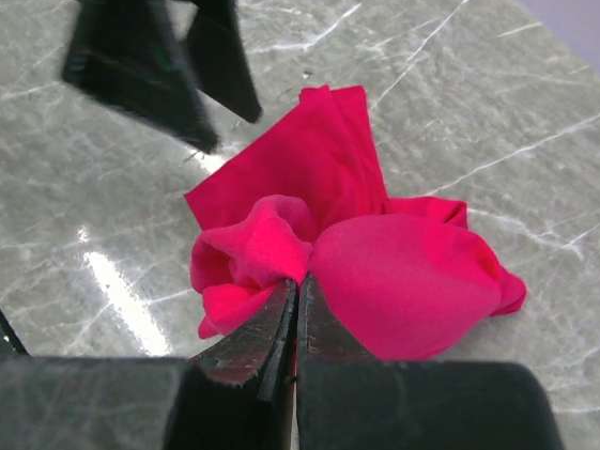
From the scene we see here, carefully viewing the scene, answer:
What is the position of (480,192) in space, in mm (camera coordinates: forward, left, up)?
(465, -203, 36)

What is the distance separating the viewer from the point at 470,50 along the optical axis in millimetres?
518

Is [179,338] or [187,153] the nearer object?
[179,338]

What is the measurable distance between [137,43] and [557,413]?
1.561ft

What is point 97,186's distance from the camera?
465mm

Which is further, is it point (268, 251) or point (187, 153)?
point (187, 153)

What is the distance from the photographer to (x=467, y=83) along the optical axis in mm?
504

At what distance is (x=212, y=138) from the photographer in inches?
9.65

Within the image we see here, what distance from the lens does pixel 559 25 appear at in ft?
1.700

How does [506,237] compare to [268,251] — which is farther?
[506,237]

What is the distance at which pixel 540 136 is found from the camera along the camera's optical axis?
48.5 centimetres

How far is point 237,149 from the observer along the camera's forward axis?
478 mm

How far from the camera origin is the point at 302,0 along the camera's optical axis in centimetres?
53.7

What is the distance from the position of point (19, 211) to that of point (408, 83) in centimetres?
46.0

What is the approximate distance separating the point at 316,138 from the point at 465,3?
0.923ft

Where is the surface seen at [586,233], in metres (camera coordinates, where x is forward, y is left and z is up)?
(0.452, -0.318, -0.009)

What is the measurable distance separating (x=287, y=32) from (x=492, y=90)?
0.261m

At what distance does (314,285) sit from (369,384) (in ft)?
0.322

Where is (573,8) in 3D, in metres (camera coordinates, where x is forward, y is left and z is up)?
(0.508, -0.339, 0.269)

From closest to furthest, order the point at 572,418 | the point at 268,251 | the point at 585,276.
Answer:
the point at 268,251
the point at 572,418
the point at 585,276

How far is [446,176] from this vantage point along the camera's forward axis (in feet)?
1.542

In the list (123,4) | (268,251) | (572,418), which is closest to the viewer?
(268,251)

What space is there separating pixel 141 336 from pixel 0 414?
16.65 inches
